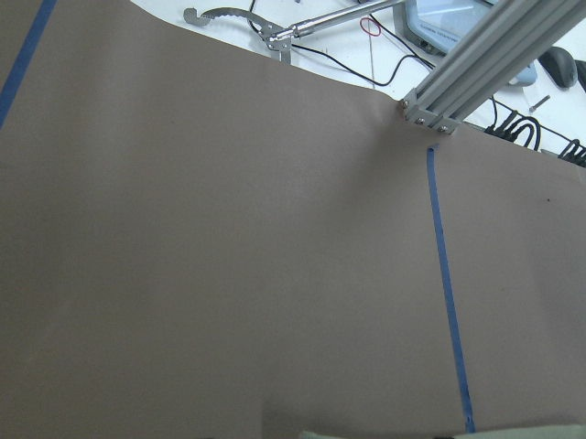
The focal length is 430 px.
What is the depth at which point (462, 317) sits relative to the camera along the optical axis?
0.399 meters

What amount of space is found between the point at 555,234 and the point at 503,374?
0.213 meters

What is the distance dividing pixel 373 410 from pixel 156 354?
0.167 m

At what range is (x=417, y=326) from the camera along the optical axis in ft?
1.228

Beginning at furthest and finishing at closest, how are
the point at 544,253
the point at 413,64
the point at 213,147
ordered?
the point at 413,64 → the point at 544,253 → the point at 213,147

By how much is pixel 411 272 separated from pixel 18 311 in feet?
1.023

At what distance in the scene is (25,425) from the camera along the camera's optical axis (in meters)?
0.241

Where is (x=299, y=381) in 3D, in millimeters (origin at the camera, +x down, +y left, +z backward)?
(118, -5, -313)

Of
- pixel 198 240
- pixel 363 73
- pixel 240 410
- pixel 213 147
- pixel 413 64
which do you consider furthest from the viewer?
pixel 413 64

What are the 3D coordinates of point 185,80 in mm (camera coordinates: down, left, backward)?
(-130, 99, -390)

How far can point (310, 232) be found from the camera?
1.225ft

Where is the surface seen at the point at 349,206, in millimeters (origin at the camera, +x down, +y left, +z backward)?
(-15, -53, -404)

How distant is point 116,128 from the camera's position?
34.3 cm

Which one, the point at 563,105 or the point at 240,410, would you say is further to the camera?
the point at 563,105

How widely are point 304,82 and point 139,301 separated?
0.282 metres

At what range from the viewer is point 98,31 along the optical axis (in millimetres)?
375

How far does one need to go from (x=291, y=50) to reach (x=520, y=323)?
462 mm

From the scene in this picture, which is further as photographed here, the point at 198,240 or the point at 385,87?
the point at 385,87

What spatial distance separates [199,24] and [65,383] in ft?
1.553

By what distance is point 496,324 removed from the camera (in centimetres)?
41.2

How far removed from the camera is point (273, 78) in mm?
435

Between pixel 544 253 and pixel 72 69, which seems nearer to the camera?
pixel 72 69

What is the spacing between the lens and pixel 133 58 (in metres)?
0.377
